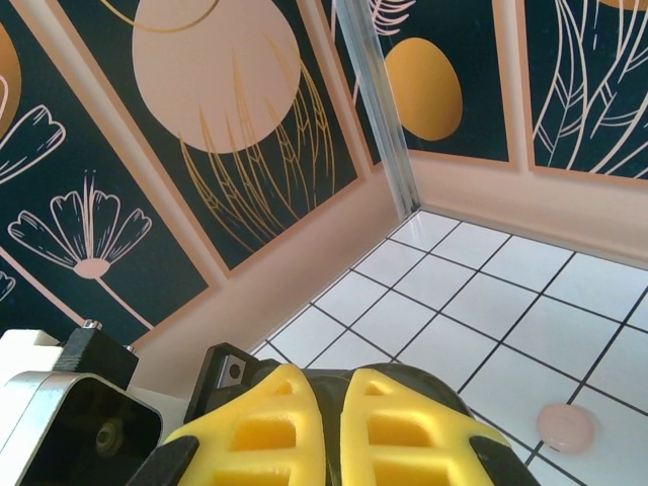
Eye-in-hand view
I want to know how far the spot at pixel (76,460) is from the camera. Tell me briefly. The spot at pixel (76,460) appears at a camera distance of 96 mm.
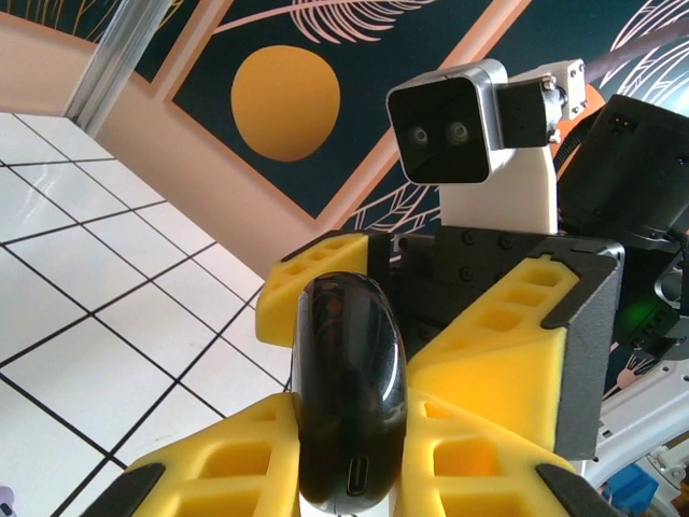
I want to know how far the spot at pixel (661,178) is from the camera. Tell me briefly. The spot at pixel (661,178) appears at a camera distance of 183 mm.
